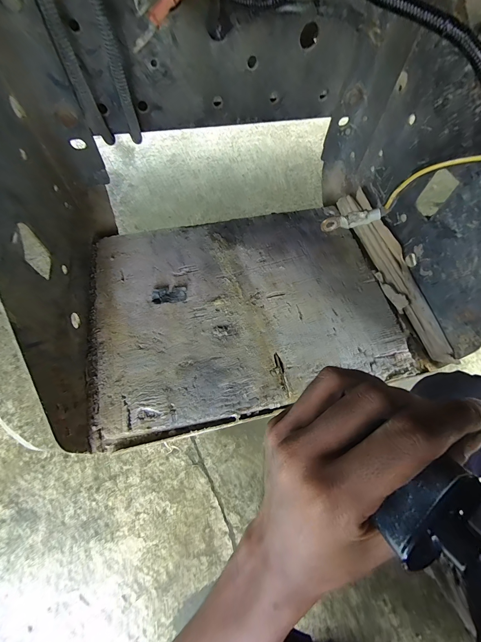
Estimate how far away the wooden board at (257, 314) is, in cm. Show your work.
Edges: (93, 438), (417, 359)
True size ≈ 38.8 cm
Apparent size = √((417 - 93)² + (438 - 359)²) = 333 px
Focal length ≈ 270 px
Depth = focal length × true size / apparent size = 270 × 38.8 / 333 = 31.5 cm
